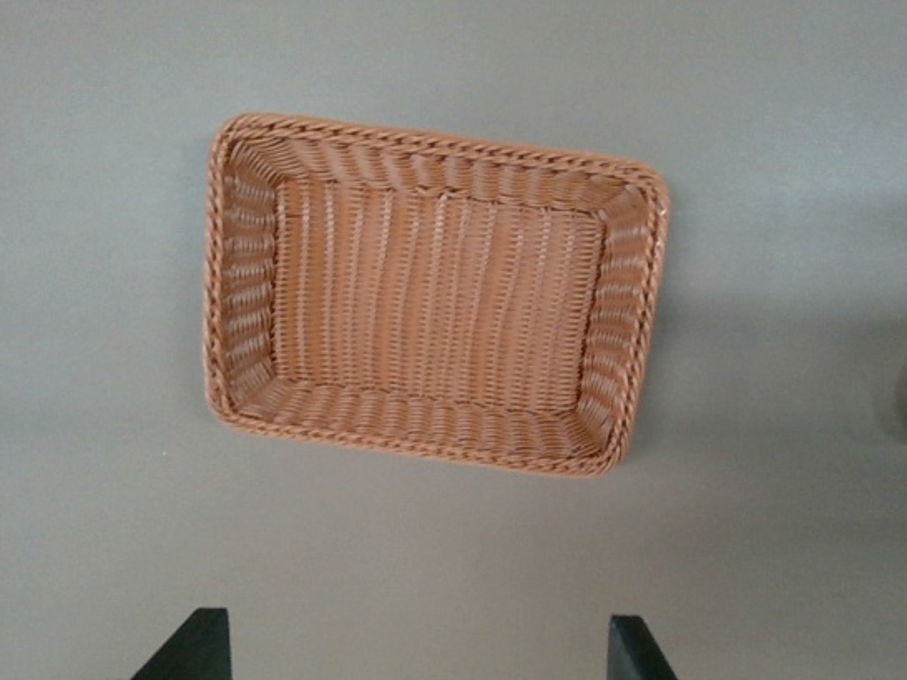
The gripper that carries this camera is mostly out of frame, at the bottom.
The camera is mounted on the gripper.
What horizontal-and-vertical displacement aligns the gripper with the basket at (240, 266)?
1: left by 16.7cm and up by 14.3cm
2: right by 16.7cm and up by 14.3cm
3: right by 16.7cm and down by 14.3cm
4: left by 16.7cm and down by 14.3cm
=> 1
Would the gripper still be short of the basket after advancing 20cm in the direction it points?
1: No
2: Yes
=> 2
